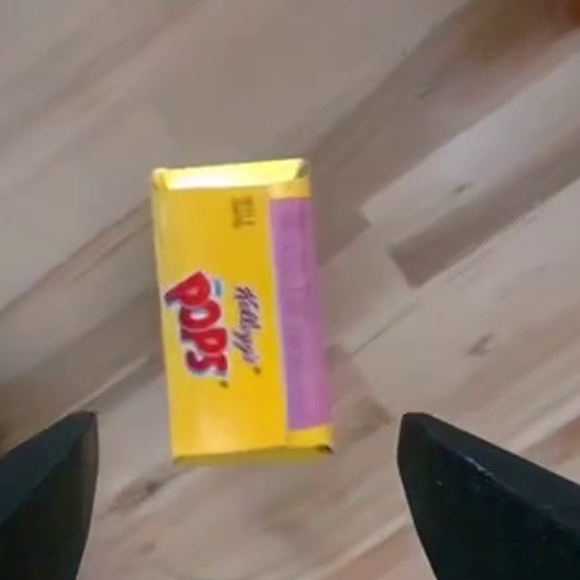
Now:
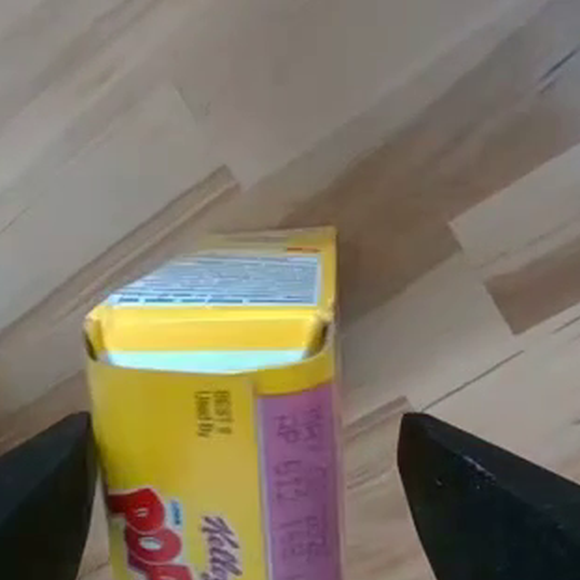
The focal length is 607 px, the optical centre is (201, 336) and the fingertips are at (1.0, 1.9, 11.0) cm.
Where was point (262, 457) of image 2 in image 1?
[273, 241]
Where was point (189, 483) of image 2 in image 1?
[226, 267]
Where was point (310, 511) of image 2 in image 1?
[303, 283]
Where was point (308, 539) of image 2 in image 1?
[306, 308]
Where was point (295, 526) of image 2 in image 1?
[294, 292]
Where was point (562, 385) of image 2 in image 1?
[451, 325]
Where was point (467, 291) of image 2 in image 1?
[376, 258]
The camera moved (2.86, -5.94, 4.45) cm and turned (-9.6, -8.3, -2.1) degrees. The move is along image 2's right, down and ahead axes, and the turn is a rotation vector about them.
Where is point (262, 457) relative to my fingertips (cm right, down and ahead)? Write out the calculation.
In image 1: (273, 241)
Lens distortion: small
Corrected for the turn = (273, 241) rotated by (9.6, 8.3, 2.1) degrees = (375, 133)
Disparity in y = 133 − 457 = -324 px
Pixels from centre = 133 − 336 = -203 px
Depth = (focal length × move down − pixels from centre × move ahead) / disparity = (607 × (-5.94) − (-203) × 4.45) / (-324) = (-3605.58 − (-903.35)) / (-324) = -2702.23 / (-324) = 8.3 cm
Right of the camera = (x − centre x) × depth / focal length = (262 − 201) × 8.3 / 607 = 0.8 cm
Down from the camera = (y − centre y) × depth / focal length = (457 − 336) × 8.3 / 607 = 1.7 cm
Offset = (right, down, depth) − fingertips = (0.8, 1.7, 8.3) − (1.0, 1.9, 11.0) = (-0.2, -0.2, -2.7) cm
Between the fingers? maybe
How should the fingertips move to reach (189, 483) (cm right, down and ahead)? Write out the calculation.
In image 1: (226, 267)
Lens distortion: small
Corrected for the turn = (226, 267) rotated by (9.6, 8.3, 2.1) degrees = (322, 161)
Disparity in y = 161 − 483 = -322 px
Pixels from centre = 161 − 336 = -175 px
Depth = (focal length × move down − pixels from centre × move ahead) / disparity = (607 × (-5.94) − (-175) × 4.45) / (-322) = (-3605.58 − (-778.75)) / (-322) = -2826.83 / (-322) = 8.8 cm
Right of the camera = (x − centre x) × depth / focal length = (189 − 201) × 8.8 / 607 = -0.2 cm
Down from the camera = (y − centre y) × depth / focal length = (483 − 336) × 8.8 / 607 = 2.1 cm
Offset = (right, down, depth) − fingertips = (-0.2, 2.1, 8.8) − (1.0, 1.9, 11.0) = (-1.2, 0.2, -2.2) cm
Between the fingers? yes
